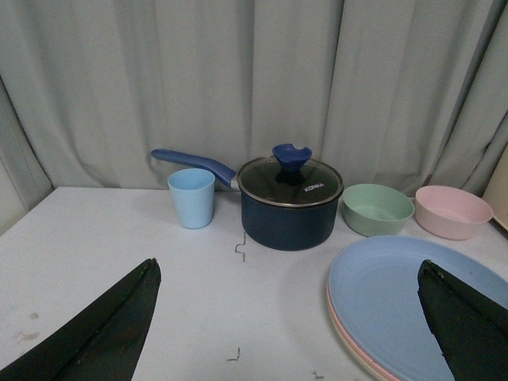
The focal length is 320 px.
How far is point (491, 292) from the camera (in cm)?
39.7
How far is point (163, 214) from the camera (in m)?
0.58
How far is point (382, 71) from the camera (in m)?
0.49
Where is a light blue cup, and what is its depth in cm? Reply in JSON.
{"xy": [191, 212], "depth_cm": 52.1}
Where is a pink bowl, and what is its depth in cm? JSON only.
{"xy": [445, 220], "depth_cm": 51.2}
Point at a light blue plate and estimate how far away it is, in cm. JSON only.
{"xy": [373, 281], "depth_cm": 43.2}
